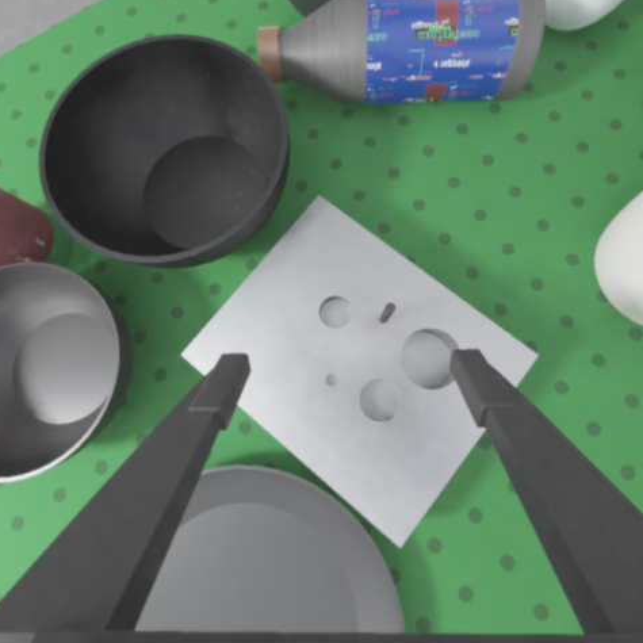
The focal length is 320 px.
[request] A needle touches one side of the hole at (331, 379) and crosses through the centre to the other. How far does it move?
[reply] 0.7 centimeters
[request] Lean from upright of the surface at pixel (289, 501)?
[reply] 65 deg
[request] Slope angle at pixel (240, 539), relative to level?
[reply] 0 deg
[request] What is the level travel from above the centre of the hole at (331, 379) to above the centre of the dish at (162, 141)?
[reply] 16.4 centimeters
